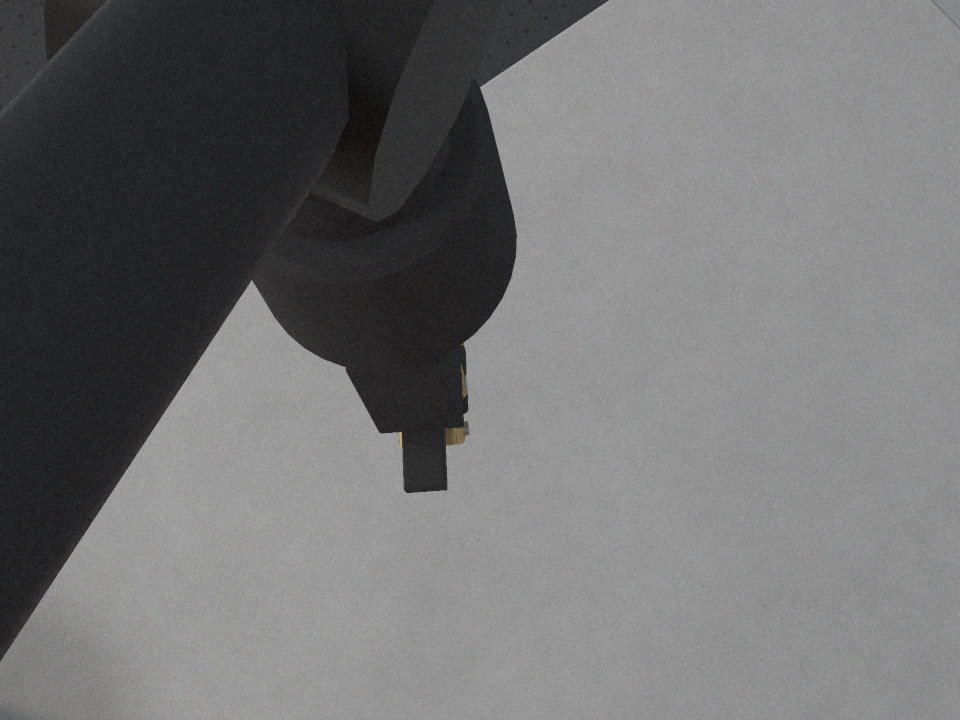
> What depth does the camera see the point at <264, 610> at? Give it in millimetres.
854
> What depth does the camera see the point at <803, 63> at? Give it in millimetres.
964
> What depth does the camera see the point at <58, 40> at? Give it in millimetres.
421
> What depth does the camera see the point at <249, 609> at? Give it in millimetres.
854
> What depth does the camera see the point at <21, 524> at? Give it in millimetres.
287
